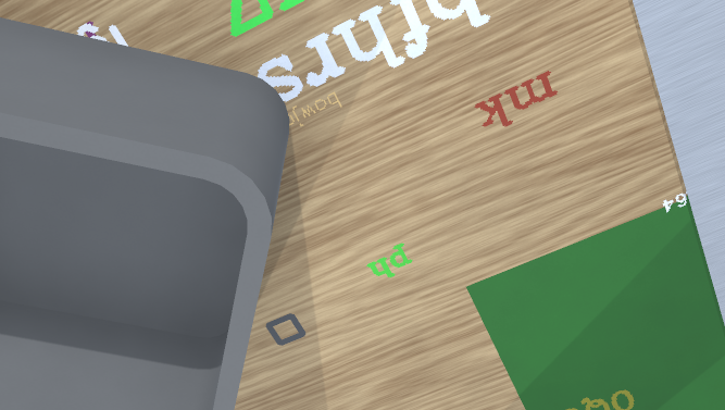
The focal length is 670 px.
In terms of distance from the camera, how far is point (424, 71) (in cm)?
25.5

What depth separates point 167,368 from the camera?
0.278 meters

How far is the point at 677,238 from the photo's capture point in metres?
0.291

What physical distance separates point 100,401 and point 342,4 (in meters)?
0.175

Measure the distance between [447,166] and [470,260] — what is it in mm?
46

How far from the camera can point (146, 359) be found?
0.917 feet

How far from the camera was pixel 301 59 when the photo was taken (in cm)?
25.1

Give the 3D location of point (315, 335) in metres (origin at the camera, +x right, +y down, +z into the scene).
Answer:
(-0.022, 0.060, 0.307)

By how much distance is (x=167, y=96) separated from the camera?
0.209 meters

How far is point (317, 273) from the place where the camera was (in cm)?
29.2

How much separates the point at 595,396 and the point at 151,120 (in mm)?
251

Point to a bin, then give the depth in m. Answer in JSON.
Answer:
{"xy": [62, 249], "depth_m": 0.279}

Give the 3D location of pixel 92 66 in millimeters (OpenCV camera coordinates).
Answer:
(-88, -45, 217)

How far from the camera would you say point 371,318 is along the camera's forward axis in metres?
0.303
